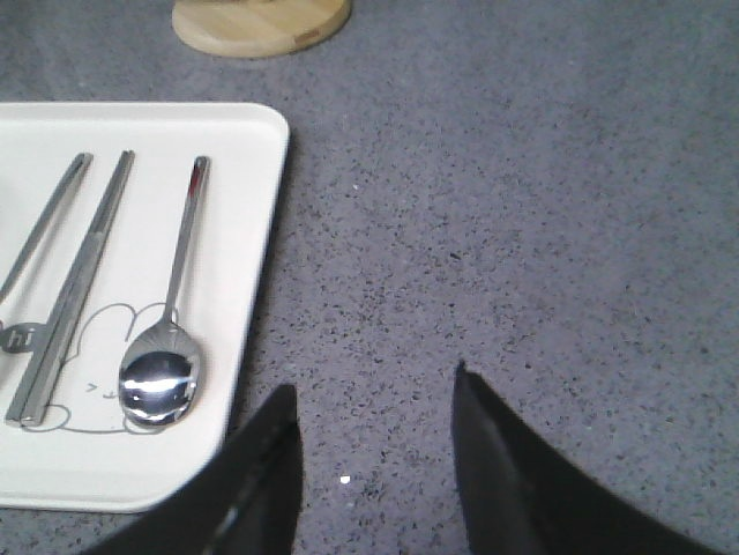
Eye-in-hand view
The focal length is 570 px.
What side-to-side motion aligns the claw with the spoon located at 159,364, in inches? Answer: left by 3.9 in
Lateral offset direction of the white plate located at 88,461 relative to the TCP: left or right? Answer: left
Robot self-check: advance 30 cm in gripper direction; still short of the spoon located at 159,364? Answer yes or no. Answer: no
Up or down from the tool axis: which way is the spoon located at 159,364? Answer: down
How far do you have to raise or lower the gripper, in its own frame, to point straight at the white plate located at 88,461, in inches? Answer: down by 3.7 in
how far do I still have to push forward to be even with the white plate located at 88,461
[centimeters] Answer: about 10.0 cm
